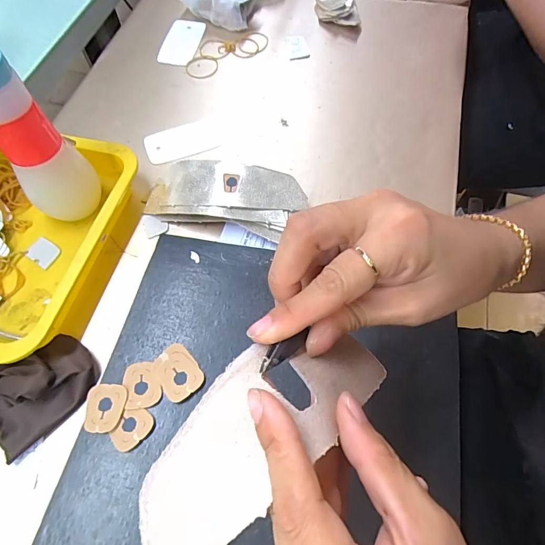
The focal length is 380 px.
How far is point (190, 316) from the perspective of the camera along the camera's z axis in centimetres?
35.9

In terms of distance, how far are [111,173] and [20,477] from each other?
0.320m

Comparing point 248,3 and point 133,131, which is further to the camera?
point 248,3

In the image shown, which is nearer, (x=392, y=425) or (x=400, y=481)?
(x=400, y=481)

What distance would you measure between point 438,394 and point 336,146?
31.8cm

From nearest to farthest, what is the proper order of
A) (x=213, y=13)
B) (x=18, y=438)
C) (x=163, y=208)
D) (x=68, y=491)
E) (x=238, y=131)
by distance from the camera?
(x=68, y=491) < (x=18, y=438) < (x=163, y=208) < (x=238, y=131) < (x=213, y=13)

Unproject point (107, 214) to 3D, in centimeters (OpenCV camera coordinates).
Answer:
(-17.4, -6.1, 40.1)

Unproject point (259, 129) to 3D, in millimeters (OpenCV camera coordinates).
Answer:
(-17, -184, 494)

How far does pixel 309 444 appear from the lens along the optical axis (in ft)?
0.475

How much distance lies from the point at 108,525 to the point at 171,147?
39.8 centimetres

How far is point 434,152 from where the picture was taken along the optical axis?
0.486 m

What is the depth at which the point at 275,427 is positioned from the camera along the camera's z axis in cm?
13.4

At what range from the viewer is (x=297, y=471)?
0.125 meters

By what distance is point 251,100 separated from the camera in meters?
0.524

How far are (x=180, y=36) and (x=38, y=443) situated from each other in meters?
0.596

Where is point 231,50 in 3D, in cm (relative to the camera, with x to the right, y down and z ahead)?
(-6.1, -33.3, 57.3)

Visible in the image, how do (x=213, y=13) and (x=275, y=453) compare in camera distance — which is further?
(x=213, y=13)

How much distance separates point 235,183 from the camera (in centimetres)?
41.1

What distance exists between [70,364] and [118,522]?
0.140 m

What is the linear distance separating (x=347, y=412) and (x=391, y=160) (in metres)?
0.396

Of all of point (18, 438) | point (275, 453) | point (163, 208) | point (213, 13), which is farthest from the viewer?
point (213, 13)

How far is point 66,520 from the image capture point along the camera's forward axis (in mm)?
284

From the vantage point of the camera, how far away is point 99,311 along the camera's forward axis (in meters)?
0.387
